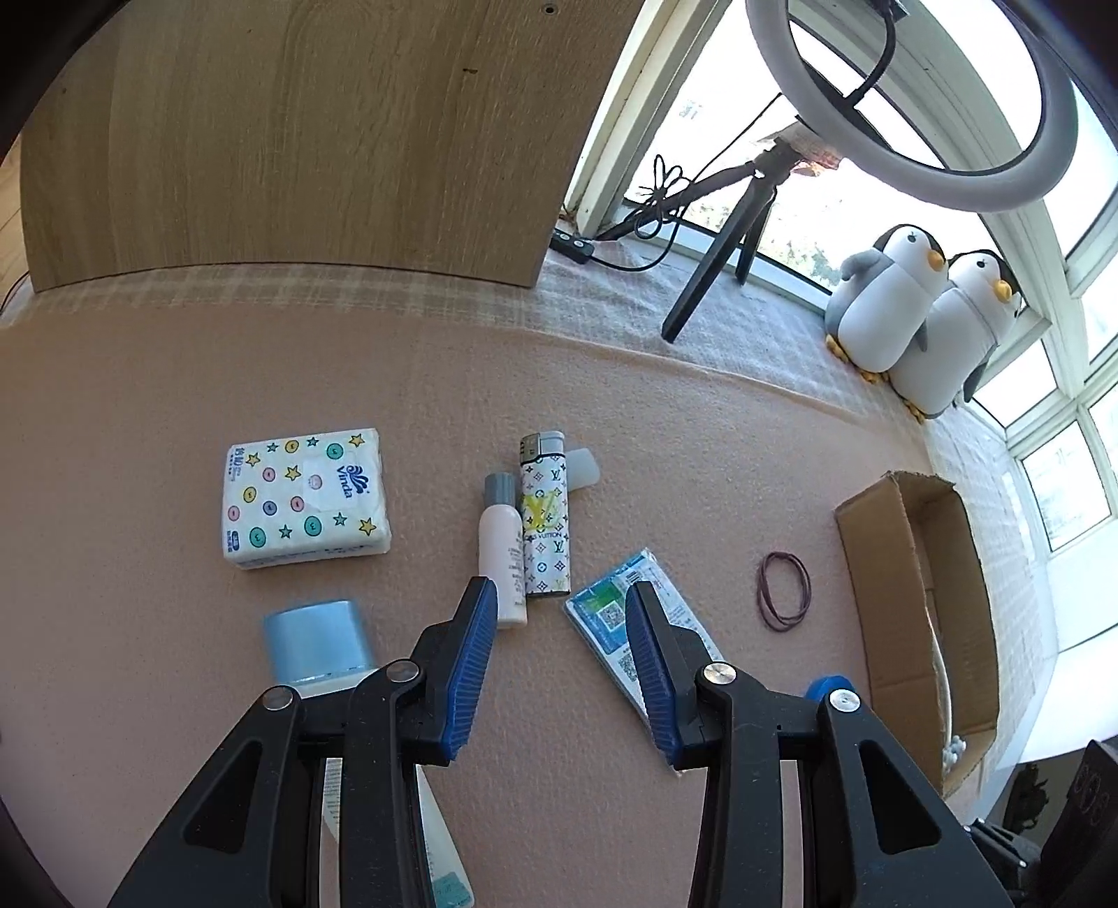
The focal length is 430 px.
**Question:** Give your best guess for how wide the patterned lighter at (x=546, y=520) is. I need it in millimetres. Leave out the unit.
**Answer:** 22

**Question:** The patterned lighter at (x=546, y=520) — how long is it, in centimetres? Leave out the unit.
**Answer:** 8

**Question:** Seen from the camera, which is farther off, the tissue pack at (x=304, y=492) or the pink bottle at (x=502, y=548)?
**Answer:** pink bottle

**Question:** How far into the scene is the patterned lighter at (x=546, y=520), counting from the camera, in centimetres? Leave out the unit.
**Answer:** 20

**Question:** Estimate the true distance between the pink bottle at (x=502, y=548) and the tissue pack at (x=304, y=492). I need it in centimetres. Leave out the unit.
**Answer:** 9

